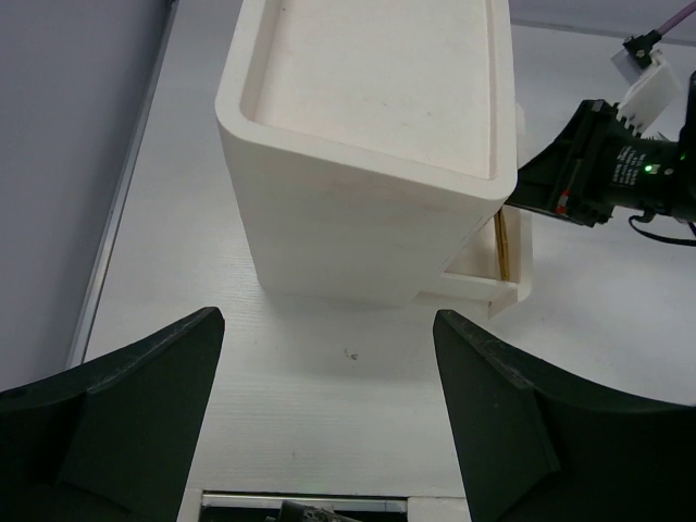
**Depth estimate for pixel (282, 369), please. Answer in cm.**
about 46 cm

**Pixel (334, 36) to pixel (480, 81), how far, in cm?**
about 11 cm

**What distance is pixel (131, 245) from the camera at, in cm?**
about 49 cm

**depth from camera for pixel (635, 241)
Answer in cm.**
about 56 cm

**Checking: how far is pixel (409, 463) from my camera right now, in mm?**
about 435 mm

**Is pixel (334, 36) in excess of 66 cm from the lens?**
no

